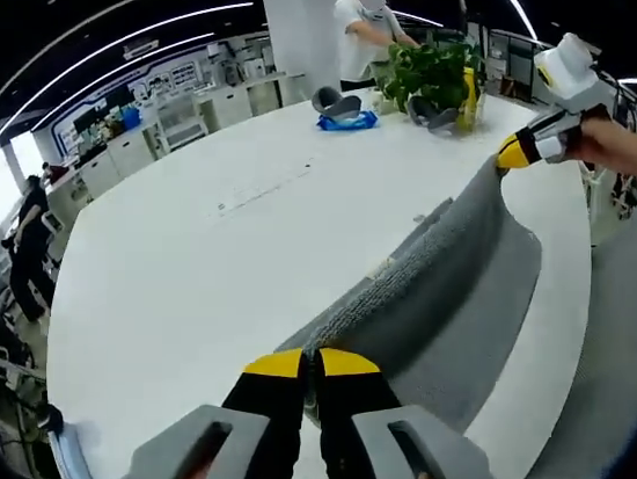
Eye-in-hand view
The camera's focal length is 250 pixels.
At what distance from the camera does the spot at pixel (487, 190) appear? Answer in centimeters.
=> I'd say 21.7 cm.
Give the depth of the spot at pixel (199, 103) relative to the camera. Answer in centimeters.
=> Looks like 210.4 cm.
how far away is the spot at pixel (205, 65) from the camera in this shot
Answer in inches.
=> The camera is 185.1 in from the spot at pixel (205, 65).
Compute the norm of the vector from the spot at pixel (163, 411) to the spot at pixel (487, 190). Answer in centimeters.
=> Roughly 42.5 cm in a straight line.
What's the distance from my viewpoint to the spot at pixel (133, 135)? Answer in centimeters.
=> Maybe 174.0 cm.
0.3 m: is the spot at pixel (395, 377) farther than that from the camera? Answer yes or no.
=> No.
